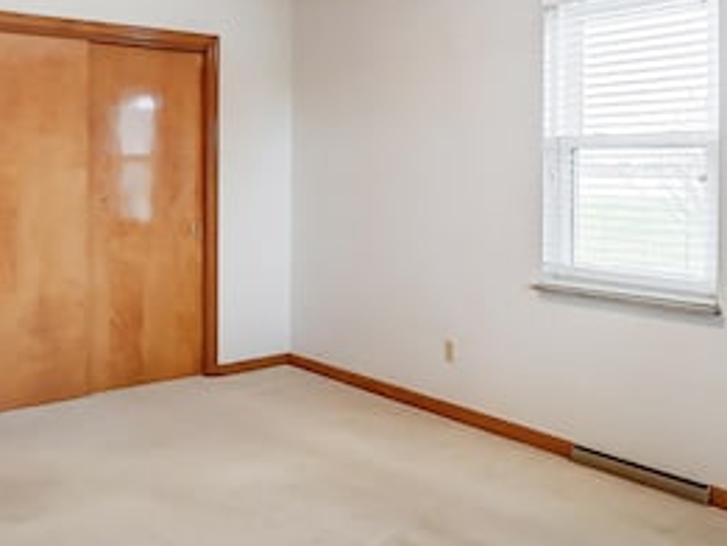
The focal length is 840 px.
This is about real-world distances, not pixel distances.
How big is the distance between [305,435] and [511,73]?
6.63ft

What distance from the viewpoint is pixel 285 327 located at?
18.6 feet

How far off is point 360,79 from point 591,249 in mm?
1837

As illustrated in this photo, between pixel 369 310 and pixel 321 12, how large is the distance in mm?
1876

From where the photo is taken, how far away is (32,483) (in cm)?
359

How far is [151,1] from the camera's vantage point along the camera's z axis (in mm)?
4783

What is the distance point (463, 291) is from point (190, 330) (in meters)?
1.87

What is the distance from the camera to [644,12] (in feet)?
11.2

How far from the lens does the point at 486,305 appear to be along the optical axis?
426 cm

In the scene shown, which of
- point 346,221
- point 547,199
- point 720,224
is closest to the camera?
point 720,224

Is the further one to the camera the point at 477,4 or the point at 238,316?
the point at 238,316

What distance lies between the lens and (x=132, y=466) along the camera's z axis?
3801 mm

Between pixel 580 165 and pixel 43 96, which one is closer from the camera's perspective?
pixel 580 165

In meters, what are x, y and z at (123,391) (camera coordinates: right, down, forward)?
(-1.40, 0.67, 5.00)

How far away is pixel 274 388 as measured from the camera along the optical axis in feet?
16.6

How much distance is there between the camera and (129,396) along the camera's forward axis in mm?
4889

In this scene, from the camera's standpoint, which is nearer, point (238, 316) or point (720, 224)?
point (720, 224)

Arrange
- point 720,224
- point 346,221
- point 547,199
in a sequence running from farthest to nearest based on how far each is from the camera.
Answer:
1. point 346,221
2. point 547,199
3. point 720,224

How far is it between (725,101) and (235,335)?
3.31 m

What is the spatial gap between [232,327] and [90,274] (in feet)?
3.22

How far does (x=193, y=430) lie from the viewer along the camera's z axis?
4.30 meters

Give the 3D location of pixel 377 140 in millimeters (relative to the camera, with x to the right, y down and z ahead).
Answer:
(78, -774, 4789)

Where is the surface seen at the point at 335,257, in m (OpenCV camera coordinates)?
(-0.17, -0.11, 5.21)
